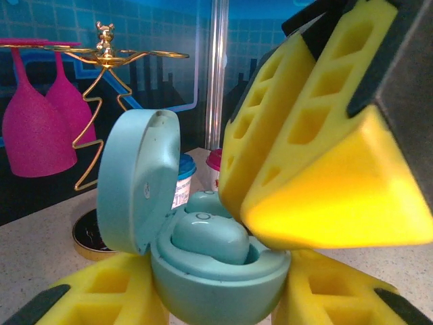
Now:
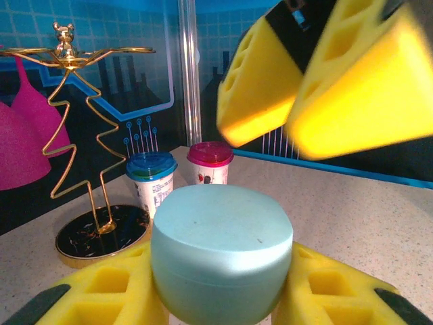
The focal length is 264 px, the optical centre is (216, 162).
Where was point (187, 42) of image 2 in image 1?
[216, 45]
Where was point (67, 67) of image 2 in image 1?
[104, 65]
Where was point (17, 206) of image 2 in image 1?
[39, 191]
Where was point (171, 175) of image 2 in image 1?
[189, 178]
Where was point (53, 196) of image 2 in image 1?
[77, 188]
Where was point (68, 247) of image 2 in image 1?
[84, 238]
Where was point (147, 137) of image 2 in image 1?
hidden
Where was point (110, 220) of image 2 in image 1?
hidden
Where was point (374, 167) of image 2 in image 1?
hidden
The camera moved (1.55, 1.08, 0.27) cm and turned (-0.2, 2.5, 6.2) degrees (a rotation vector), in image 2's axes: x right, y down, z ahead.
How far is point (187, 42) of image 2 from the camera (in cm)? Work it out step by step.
Same point in image 1: (216, 45)
Lens distortion: small
With the camera's turn undone = (216, 45) rotated by (0.2, -2.5, -6.2) degrees = (192, 45)
Disparity in x = 192 - 187 = 5 px, too small to triangulate
Depth ≈ 80.6 cm
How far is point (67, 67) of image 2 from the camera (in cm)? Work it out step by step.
Same point in image 1: (104, 65)
Lens distortion: small
With the camera's turn undone = (104, 65) rotated by (0.2, -2.5, -6.2) degrees = (80, 76)
Disparity in x = 80 - 67 = 13 px
Pixels from centre = 80 - 216 = -136 px
Depth = (focal length × move right - pixels from centre × move ahead) / disparity = (264 × 1.55 - (-136) × 0.27) / 13 = (409.2 - (-36.72)) / 13 = 445.92 / 13 = 34.3 cm
